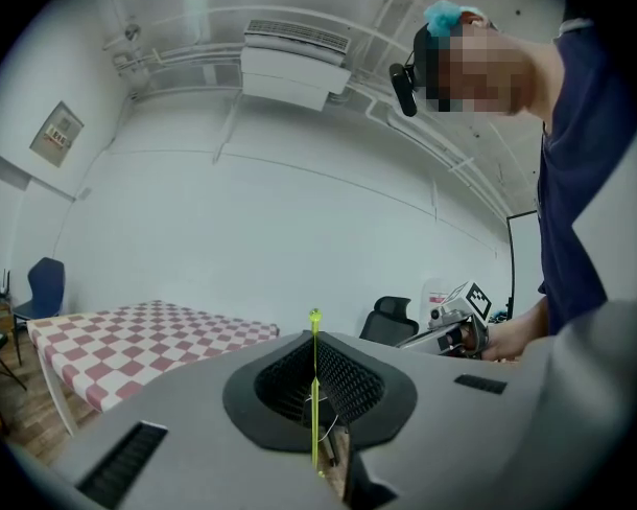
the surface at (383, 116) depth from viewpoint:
4 ft
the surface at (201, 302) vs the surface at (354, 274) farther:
the surface at (354, 274)
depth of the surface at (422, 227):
5 ft
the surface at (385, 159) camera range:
5 ft
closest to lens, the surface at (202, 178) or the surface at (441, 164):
the surface at (202, 178)
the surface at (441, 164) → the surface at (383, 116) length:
5 ft
